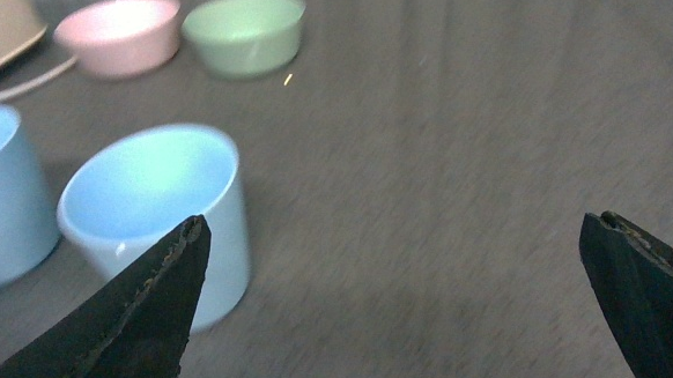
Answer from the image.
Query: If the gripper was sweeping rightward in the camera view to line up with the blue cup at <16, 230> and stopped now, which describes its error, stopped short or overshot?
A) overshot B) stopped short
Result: A) overshot
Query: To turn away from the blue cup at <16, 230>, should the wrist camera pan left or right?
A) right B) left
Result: A) right
